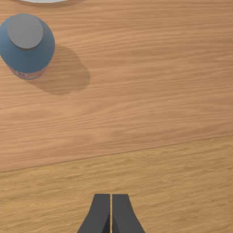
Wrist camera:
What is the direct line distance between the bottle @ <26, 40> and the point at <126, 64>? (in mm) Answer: around 236 millimeters
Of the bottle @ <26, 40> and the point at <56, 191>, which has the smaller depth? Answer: the bottle @ <26, 40>
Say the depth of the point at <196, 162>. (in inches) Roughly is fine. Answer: around 61 inches
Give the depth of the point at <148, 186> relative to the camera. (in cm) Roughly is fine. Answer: around 147 centimeters
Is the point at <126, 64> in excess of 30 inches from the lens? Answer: no
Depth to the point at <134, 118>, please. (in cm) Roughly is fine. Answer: around 47 centimeters
